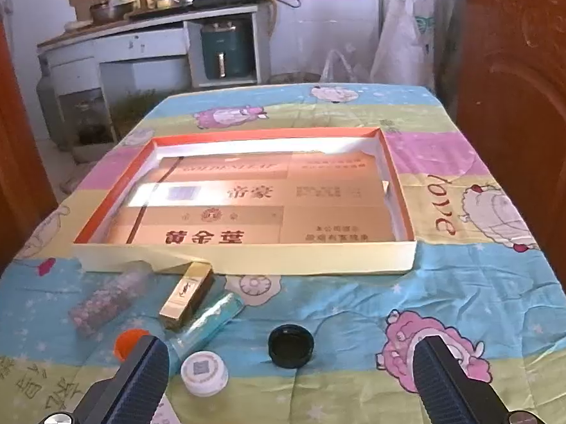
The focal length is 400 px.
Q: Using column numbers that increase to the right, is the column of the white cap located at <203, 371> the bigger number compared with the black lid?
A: no
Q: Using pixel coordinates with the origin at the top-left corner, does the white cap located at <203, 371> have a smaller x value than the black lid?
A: yes
